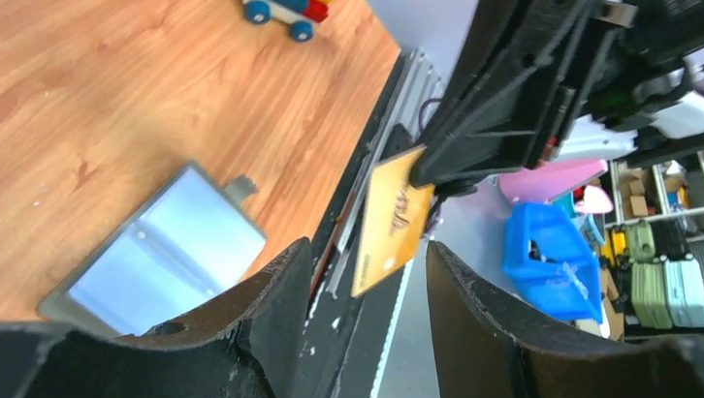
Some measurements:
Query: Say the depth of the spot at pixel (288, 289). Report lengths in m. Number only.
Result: 0.103
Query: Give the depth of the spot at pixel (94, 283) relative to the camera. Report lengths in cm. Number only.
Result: 28.9
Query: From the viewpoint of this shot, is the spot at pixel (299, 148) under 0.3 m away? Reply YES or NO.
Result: NO
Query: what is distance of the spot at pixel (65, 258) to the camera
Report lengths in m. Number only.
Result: 0.296
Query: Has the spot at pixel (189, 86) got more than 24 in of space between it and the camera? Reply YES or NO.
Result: NO
